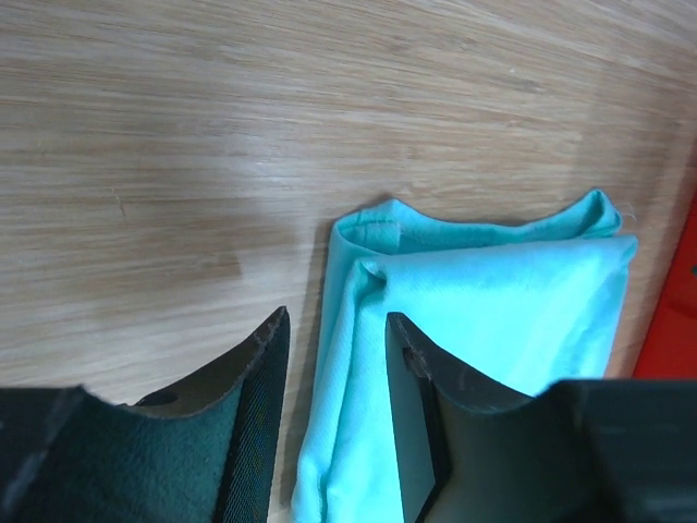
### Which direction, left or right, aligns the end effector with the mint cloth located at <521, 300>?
Right, I think.

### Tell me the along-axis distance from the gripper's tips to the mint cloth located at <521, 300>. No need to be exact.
The mint cloth located at <521, 300> is 45 mm ahead.

